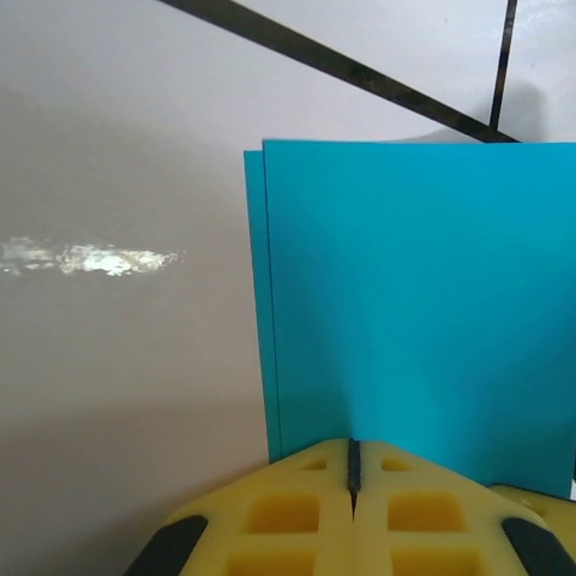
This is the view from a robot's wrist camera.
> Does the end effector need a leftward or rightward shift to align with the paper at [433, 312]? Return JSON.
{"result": "right"}
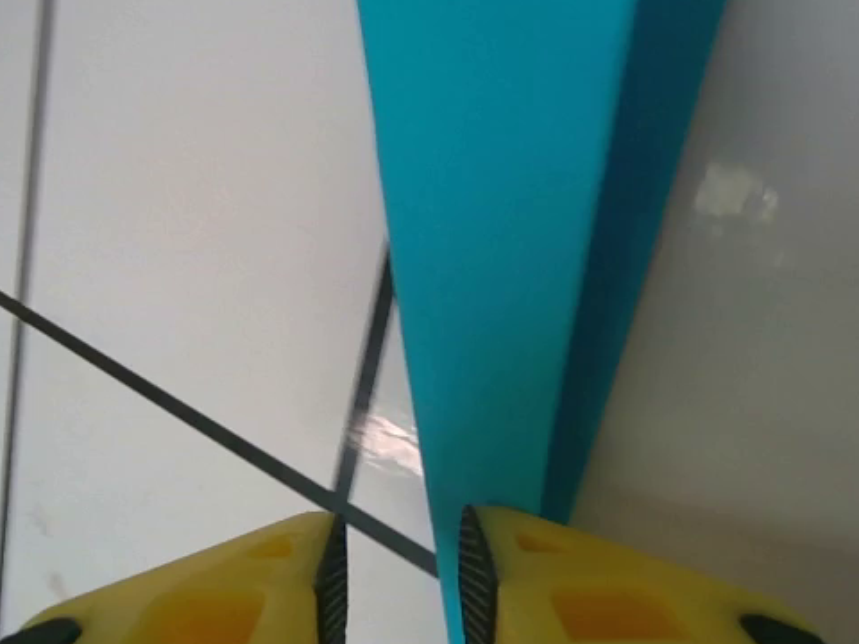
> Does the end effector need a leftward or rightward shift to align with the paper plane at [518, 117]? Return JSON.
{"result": "right"}
